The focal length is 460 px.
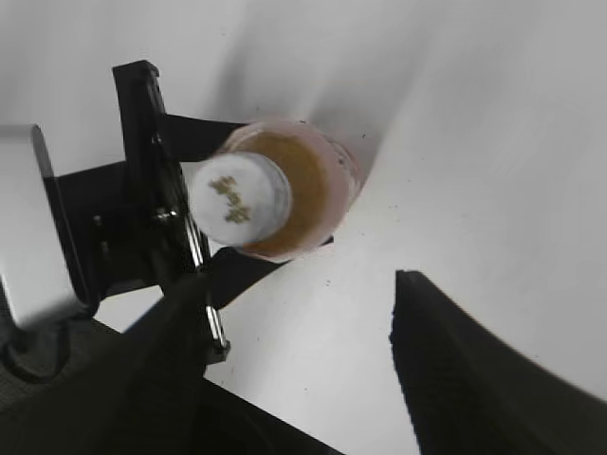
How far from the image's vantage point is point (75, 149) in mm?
392

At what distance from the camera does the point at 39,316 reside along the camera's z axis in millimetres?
156

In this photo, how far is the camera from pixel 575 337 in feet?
1.053

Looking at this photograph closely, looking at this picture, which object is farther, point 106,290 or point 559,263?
point 559,263

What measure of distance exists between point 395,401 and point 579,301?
14.7cm

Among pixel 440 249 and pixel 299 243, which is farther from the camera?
pixel 440 249

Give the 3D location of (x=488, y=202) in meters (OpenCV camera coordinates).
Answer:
(0.128, -0.005, 0.327)

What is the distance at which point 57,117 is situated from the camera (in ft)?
1.293

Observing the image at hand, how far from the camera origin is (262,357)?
36.9 cm

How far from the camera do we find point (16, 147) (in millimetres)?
153

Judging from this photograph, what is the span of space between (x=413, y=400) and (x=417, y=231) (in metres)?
0.242

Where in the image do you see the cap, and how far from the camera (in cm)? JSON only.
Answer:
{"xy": [239, 199], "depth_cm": 13.4}

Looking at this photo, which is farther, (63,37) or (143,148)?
(63,37)

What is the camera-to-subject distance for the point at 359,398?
355 millimetres

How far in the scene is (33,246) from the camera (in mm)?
153

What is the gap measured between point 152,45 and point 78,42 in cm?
6.7

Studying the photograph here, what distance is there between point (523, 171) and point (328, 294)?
0.536 ft

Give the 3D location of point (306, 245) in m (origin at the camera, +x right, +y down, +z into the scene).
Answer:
(0.000, 0.013, 0.174)
